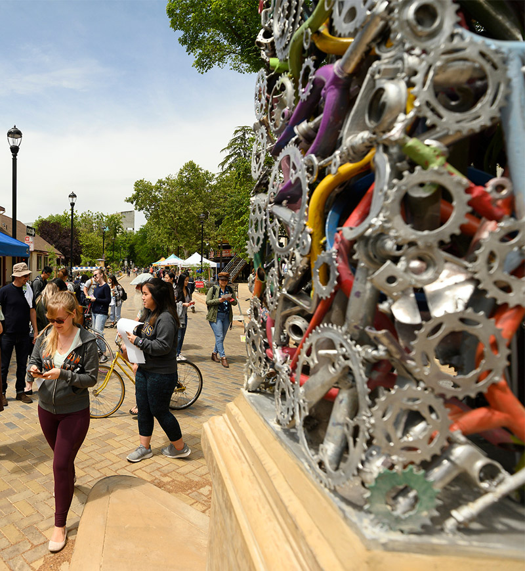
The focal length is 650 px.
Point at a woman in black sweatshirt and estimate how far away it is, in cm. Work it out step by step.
Location: (63, 395)
Edges: (59, 549), (65, 293)
Size in the image = sqrt((65 - 59)^2 + (549 - 293)^2) = 256 px
Physical size: about 164.3 cm
Depth = focal length * physical size / size in the image = 650 * 164.3 / 256 = 417.2 cm
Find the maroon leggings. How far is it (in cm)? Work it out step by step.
Location: (64, 454)
Edges: (62, 526), (64, 414)
Size in the image = sqrt((64 - 62)^2 + (526 - 414)^2) = 112 px
Physical size: about 70.9 cm
Depth = focal length * physical size / size in the image = 650 * 70.9 / 112 = 411.5 cm
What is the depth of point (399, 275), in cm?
237.3
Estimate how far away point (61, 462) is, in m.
4.104
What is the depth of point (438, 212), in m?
2.459
